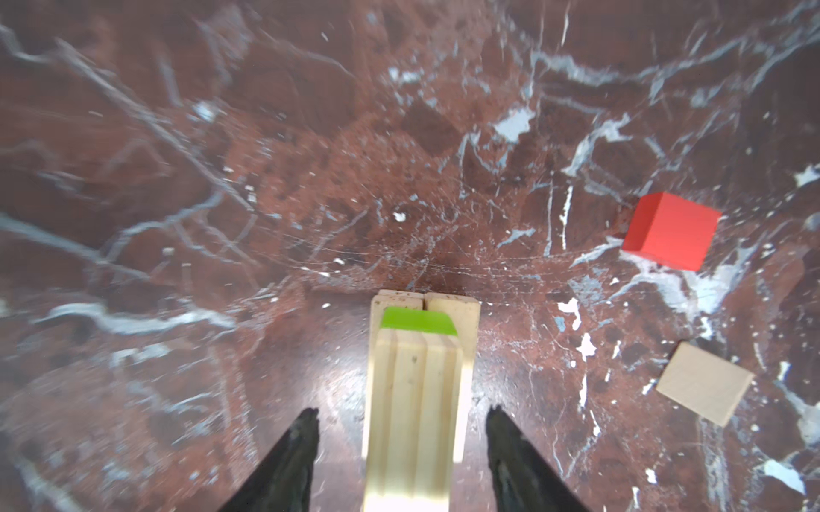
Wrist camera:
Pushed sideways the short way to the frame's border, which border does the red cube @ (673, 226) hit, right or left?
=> right
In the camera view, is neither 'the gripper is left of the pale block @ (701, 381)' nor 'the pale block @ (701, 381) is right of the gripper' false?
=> yes
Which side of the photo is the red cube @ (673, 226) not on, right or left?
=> left
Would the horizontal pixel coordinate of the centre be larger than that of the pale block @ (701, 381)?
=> no
